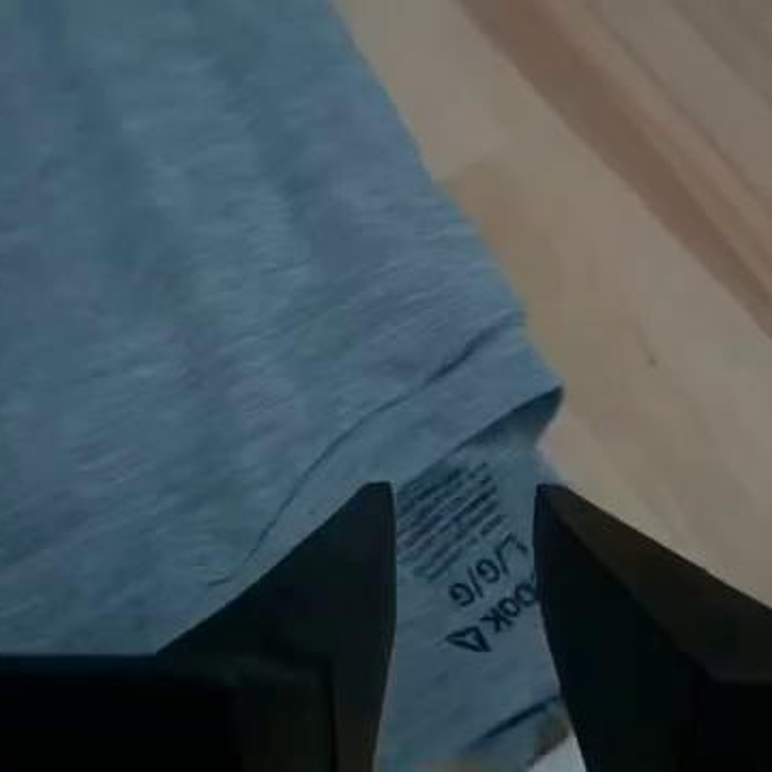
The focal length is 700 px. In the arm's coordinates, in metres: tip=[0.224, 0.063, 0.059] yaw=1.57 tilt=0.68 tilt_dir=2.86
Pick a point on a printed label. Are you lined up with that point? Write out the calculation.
Printed label: pixel (449, 505)
Going straight down, the gripper lands at: (375, 544)
Gap right in the image ≈ 0.019 m
Gap up in the image ≈ 0.010 m
Image right, in the arm's axes = (cos(yaw), sin(yaw)) = (cos(1.57), sin(1.57)) = (0.001, 1.000)
Image up, in the arm's axes = (-sin(yaw), cos(yaw)) = (-1.000, 0.001)
Move = gap right × image right + gap up × image up = 0.019 × (0.001, 1.000) + 0.010 × (-1.000, 0.001) = (-0.010, 0.019) m
Target = tip + move = (0.224, 0.063) + (-0.010, 0.019) = (0.214, 0.082) m
Length of the move = √((-0.010)² + 0.019²) = 0.021 m
Lined up (within 0.02 m)? 0.021 ≥ 0.02, so no
